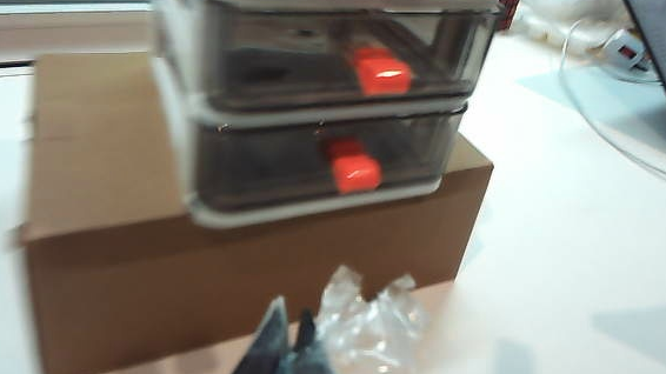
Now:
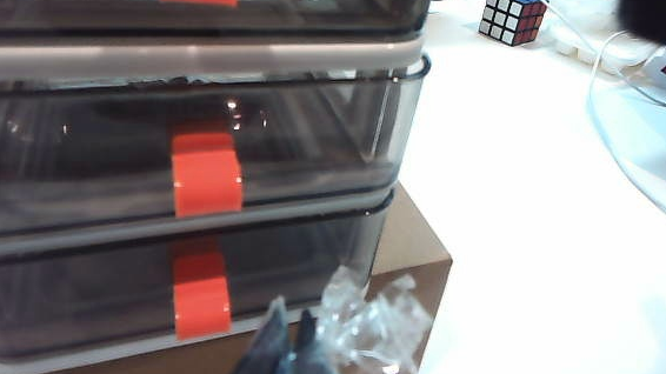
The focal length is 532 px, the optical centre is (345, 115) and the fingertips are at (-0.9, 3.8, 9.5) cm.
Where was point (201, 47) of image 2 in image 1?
out of view
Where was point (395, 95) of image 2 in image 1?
[474, 32]
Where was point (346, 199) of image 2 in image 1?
[444, 101]
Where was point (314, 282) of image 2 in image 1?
[407, 171]
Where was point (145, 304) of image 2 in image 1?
[310, 177]
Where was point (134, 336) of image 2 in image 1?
[307, 199]
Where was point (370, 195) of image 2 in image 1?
[458, 100]
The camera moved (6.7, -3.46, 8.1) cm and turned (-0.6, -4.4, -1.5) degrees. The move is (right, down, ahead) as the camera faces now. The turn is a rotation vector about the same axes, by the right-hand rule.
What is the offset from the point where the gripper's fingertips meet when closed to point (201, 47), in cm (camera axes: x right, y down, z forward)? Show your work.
Match in image 1: out of view, so can't triangulate
Depth: about 13.0 cm
Right of the camera = (x - centre x) * depth / focal length = (201 - 345) * 13.0 / 532 = -3.5 cm
Down from the camera = (y - centre y) * depth / focal length = (47 - 115) * 13.0 / 532 = -1.7 cm
From the fingertips = (right, down, depth) - fingertips = (-3.5, -1.7, 13.0) - (-0.9, 3.8, 9.5) = (-2.6, -5.5, 3.5) cm
Between the fingers? no
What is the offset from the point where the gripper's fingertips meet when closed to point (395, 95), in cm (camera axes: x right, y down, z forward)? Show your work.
Match in image 1: (474, 32)
Lens distortion: small
Corrected for the turn = (474, 32) rotated by (0.6, 4.4, 1.5) degrees = (521, 28)
Disparity in x = 521 - 395 = 126 px
Pixels from centre = 521 - 345 = 176 px
Depth = (focal length * move right - pixels from centre * move ahead) / disparity = (532 * 6.7 - 176 * 8.1) / 126 = (3564.4 - 1425.6) / 126 = 2138.8 / 126 = 17.0 cm
Right of the camera = (x - centre x) * depth / focal length = (395 - 345) * 17.0 / 532 = 1.6 cm
Down from the camera = (y - centre y) * depth / focal length = (95 - 115) * 17.0 / 532 = -0.6 cm
From the fingertips = (right, down, depth) - fingertips = (1.6, -0.6, 17.0) - (-0.9, 3.8, 9.5) = (2.5, -4.4, 7.5) cm
Between the fingers? no
